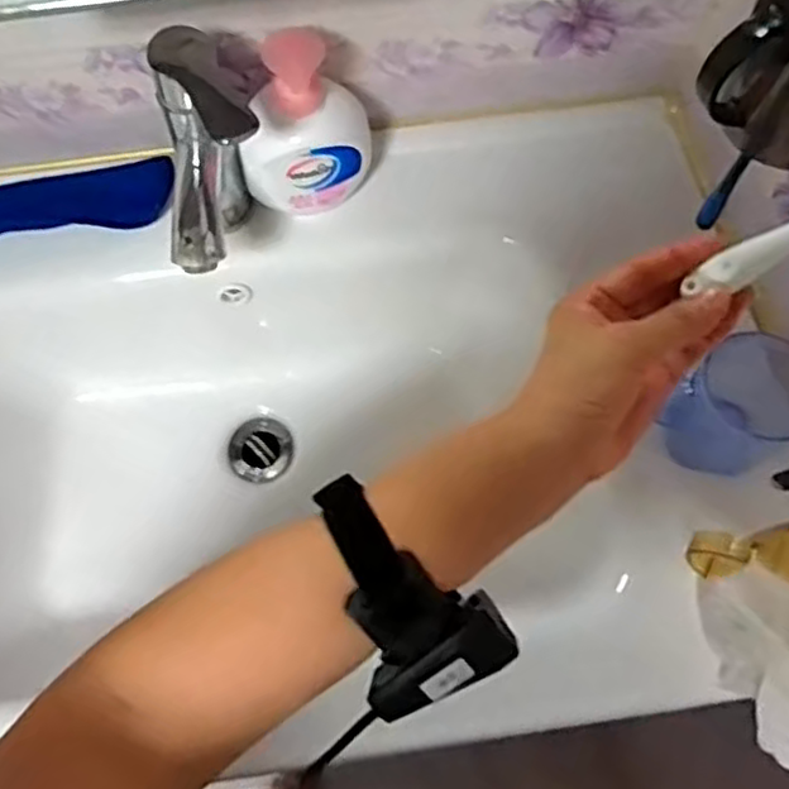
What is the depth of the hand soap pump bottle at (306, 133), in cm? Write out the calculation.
Endpoints: (305, 28), (305, 216)
True span ~ 14.1 cm
Apparent span = 216 - 28 = 188 px
Focal length ~ 820 px
Distance from the camera = focal length * true span / apparent span = 820 * 14.1 / 188 = 61.5 cm
